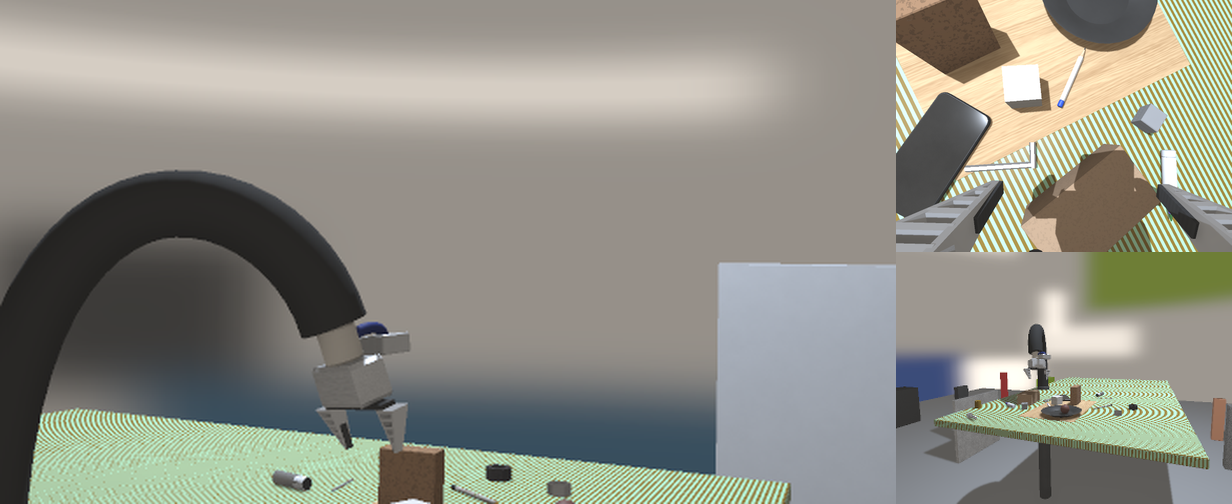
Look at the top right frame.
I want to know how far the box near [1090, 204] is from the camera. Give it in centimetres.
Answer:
Roughly 17.4 cm
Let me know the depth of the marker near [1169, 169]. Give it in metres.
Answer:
Roughly 0.228 m
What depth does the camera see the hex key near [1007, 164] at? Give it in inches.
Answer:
Roughly 8.3 in
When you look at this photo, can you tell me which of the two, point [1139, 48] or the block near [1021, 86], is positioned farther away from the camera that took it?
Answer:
Point [1139, 48]
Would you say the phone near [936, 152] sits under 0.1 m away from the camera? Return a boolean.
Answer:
False
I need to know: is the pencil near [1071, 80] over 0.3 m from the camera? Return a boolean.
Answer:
False
